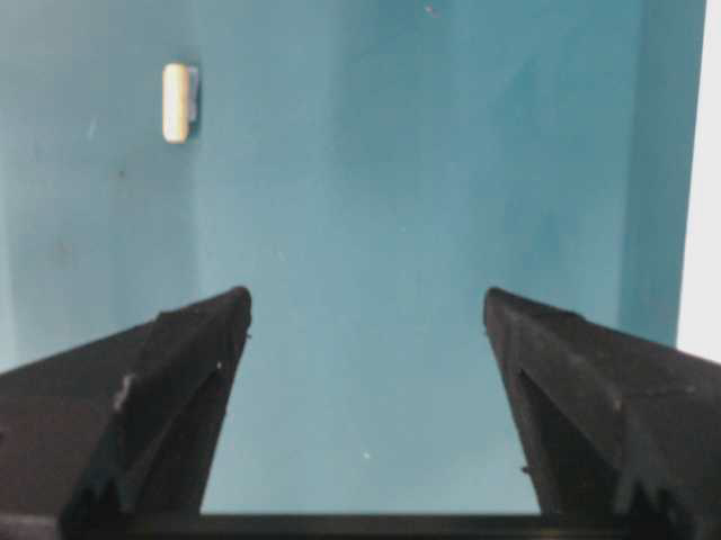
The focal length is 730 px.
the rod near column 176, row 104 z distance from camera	23.1 cm
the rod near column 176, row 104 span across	1.2 cm
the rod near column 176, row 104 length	2.5 cm
